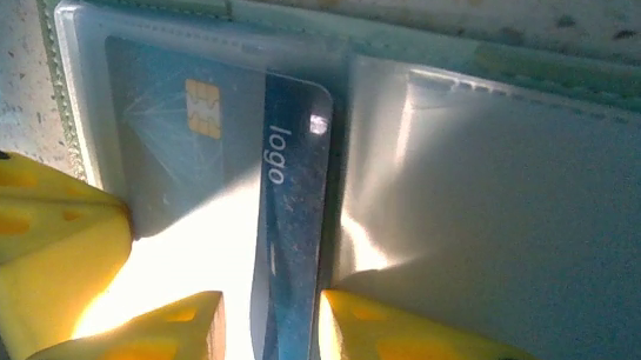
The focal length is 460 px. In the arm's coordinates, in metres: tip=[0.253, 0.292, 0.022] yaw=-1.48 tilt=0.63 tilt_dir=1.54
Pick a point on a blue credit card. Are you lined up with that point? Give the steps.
Blue credit card: at (294, 245)
Spot straight below the gripper: (285, 301)
Gap right in the image ≈ 0.002 m
Gap up in the image ≈ 0.015 m
Image right, in the arm's axes = (cos(yaw), sin(yaw)) = (cos(-1.48), sin(-1.48)) = (0.091, -0.996)
Image up, in the arm's axes = (-sin(yaw), cos(yaw)) = (0.996, 0.091)
Move = gap right × image right + gap up × image up = 0.002 × (0.091, -0.996) + 0.015 × (0.996, 0.091) = (0.015, -0.001) m
New position = tip + move = (0.253, 0.292) + (0.015, -0.001) = (0.268, 0.291) m
Length of the move = √(0.015² + (-0.001)²) = 0.015 m
Lined up (within 0.02 m)? 0.015 < 0.02, so yes
